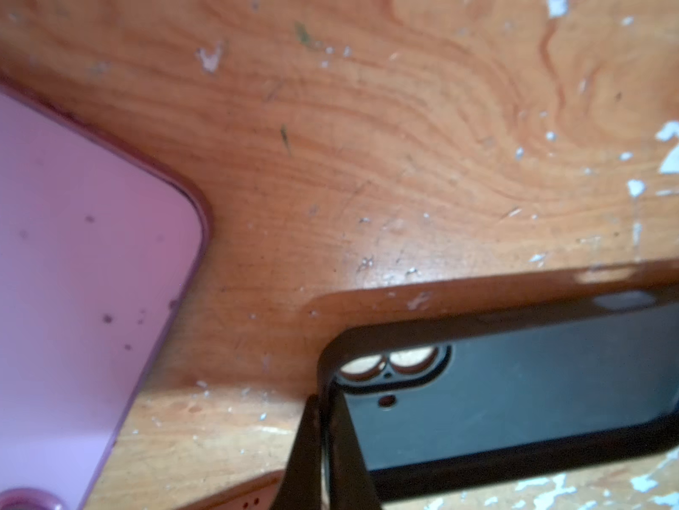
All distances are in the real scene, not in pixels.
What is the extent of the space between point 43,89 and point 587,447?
0.214 meters

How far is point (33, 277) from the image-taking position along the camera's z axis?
6.2 cm

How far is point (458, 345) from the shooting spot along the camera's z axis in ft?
0.325

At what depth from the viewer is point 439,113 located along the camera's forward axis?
0.072 meters

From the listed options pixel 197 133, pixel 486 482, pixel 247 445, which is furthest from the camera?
pixel 486 482

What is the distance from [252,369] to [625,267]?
0.126 meters

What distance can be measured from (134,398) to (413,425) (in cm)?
9.5

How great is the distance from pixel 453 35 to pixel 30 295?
0.373ft

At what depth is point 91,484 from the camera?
0.089 metres

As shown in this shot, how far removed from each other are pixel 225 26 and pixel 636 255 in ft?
0.443

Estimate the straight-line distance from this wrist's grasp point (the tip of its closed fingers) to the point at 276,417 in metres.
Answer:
0.016

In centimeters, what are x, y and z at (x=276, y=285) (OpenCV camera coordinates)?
(-1.8, 0.8, 8.1)

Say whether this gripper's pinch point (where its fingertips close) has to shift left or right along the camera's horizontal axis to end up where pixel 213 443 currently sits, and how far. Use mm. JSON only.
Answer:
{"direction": "left", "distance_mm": 37}

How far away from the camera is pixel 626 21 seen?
71mm

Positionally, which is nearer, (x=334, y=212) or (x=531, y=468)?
(x=334, y=212)

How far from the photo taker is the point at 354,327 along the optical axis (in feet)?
0.299

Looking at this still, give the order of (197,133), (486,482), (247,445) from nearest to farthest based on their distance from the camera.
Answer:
(197,133)
(247,445)
(486,482)

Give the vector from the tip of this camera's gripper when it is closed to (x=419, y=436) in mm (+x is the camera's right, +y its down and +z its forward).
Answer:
(37, 17, 19)

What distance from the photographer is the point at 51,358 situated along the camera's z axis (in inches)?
2.75

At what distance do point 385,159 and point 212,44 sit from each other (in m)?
0.046

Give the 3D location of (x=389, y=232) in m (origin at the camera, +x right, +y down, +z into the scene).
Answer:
(0.014, -0.006, 0.081)

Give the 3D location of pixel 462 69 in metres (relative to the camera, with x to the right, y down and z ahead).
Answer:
(0.029, -0.041, 0.069)

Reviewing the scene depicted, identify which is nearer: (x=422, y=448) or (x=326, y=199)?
(x=326, y=199)

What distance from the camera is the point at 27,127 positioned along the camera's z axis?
0.169 ft

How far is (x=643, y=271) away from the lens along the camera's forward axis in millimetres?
103

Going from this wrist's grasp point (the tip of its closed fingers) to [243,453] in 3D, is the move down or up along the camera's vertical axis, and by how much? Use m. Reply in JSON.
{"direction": "down", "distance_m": 0.019}
